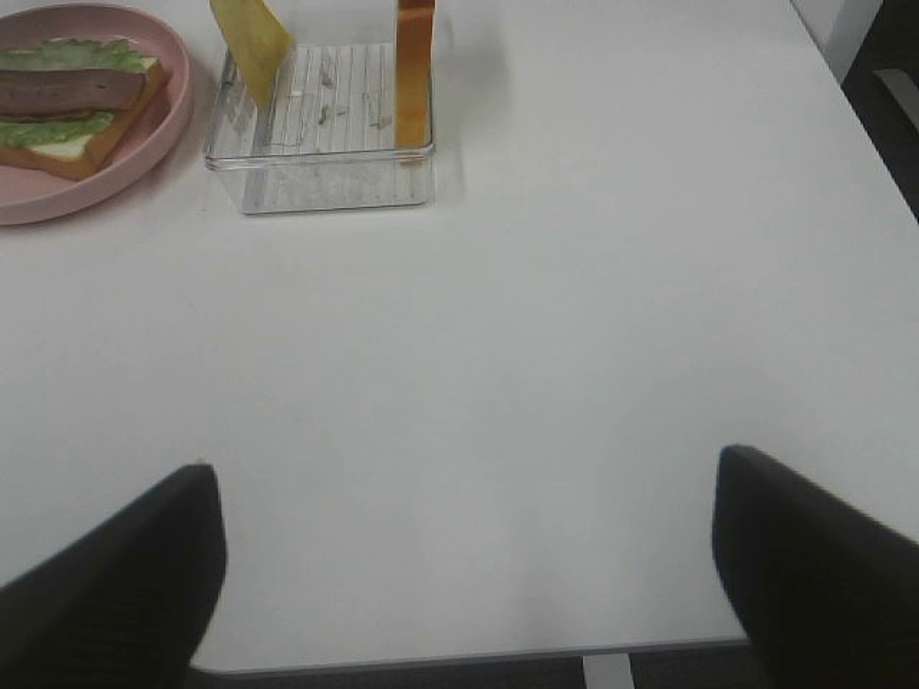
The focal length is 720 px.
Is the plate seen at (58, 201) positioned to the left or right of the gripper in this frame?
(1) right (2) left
2
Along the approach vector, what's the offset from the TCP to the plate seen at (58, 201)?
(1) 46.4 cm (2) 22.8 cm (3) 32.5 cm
3
